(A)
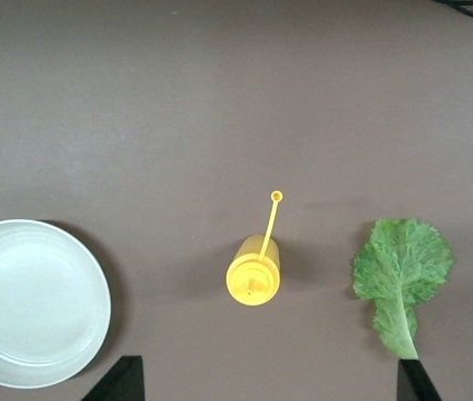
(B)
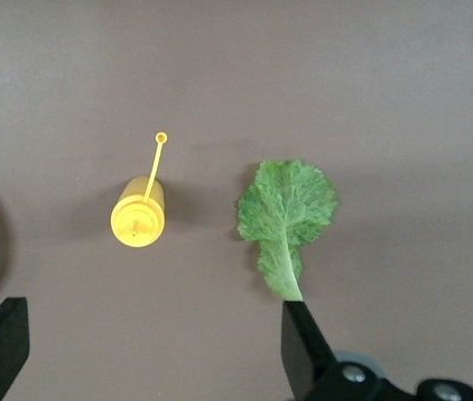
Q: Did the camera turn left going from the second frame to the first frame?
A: Yes.
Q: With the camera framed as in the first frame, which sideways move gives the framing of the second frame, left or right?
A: Right.
